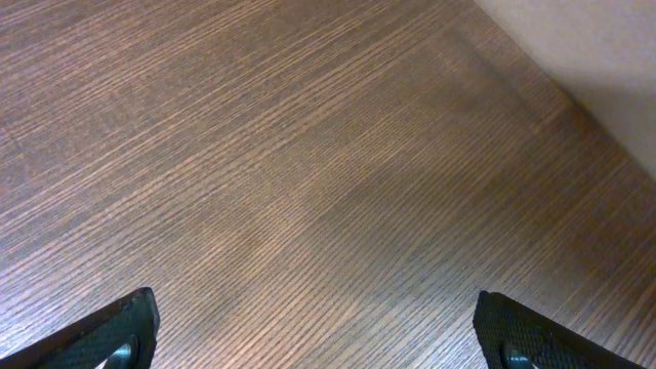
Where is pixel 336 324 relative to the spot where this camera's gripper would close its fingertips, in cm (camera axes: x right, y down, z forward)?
(0.7, 4.5, 9.3)

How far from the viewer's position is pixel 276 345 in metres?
0.181

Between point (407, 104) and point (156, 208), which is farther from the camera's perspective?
point (407, 104)

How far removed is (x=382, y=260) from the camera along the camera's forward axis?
0.201 meters

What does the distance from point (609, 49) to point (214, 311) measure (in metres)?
0.297

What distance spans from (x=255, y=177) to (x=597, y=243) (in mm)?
233

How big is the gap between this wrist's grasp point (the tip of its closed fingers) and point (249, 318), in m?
0.105

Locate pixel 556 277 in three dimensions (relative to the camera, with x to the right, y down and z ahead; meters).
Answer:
(0.150, 0.061, 0.214)

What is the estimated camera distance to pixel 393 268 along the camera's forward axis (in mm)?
201

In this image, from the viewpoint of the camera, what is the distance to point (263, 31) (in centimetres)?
23.4

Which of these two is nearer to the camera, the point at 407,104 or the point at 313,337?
the point at 313,337

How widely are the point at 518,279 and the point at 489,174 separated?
0.229ft

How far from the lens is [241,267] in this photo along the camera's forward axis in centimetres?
18.9

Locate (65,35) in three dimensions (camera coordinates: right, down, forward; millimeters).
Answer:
(-168, -96, 213)

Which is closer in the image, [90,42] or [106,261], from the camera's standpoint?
[106,261]

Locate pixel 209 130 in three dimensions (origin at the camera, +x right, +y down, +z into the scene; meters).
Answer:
(-0.073, -0.033, 0.209)

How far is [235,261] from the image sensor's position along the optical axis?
19.0 cm

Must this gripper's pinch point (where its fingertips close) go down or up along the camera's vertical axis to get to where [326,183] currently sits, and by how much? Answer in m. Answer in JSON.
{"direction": "up", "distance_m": 0.034}

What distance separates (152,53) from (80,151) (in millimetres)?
77

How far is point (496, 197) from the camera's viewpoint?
22.3 centimetres

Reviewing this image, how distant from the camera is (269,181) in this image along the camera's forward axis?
0.673ft

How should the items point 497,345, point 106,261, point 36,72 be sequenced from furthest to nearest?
point 36,72 → point 106,261 → point 497,345

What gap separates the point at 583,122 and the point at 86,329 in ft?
1.037

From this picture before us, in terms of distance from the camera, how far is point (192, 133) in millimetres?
207

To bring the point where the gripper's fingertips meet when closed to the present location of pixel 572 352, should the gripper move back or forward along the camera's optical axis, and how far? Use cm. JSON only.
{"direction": "back", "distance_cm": 3.2}

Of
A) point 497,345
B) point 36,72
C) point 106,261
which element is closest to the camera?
point 497,345

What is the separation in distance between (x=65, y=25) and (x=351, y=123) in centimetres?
19.8
